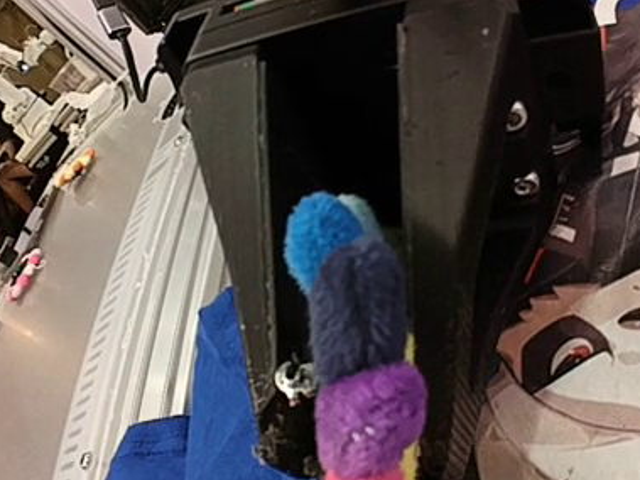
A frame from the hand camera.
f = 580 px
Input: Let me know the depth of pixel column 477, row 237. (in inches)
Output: 3.5 inches
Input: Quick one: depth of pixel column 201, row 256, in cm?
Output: 31.5 centimetres
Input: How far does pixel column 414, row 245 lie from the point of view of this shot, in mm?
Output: 88 millimetres
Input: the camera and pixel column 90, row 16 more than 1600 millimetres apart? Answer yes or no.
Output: no
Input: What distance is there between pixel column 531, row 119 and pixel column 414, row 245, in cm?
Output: 4.4 centimetres
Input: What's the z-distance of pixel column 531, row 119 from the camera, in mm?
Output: 110 millimetres
